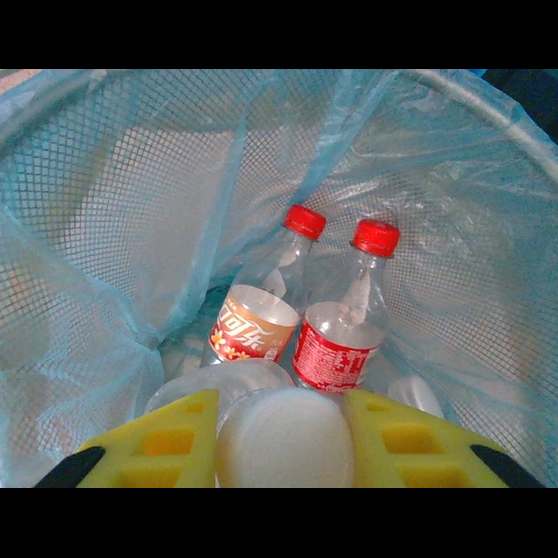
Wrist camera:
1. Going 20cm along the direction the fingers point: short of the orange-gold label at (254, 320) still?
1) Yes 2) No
2)
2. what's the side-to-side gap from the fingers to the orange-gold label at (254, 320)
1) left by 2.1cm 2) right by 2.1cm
1)
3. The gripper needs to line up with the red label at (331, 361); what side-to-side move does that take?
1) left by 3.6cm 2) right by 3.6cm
2)
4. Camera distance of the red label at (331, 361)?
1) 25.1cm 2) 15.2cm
1)
